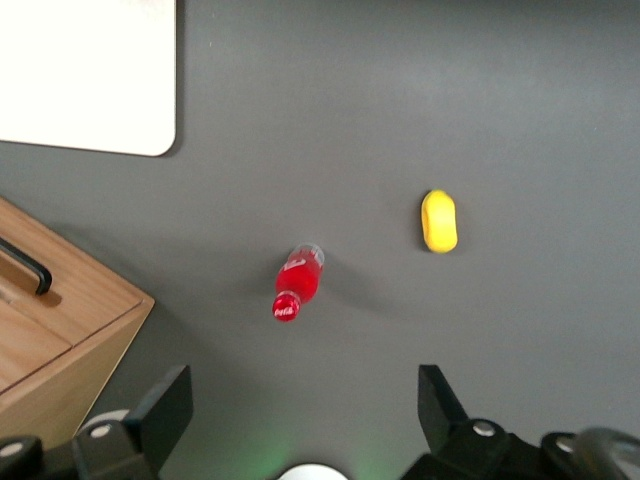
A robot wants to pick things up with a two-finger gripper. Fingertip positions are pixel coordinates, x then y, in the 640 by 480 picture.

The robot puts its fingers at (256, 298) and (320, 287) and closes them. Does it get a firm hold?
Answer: Yes

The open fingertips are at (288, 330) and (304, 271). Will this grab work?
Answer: Yes

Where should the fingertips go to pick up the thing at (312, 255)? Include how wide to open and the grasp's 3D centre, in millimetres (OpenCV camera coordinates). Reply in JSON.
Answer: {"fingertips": [[261, 293], [318, 295]], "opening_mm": 63, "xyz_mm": [-39, 60, 426]}

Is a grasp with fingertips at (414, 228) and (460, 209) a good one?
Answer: Yes

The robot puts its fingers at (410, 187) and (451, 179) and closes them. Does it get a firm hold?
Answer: No

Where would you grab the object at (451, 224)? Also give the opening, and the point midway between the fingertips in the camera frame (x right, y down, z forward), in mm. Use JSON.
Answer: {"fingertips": [[415, 222], [458, 218]], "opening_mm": 59, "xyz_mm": [154, -27, 530]}

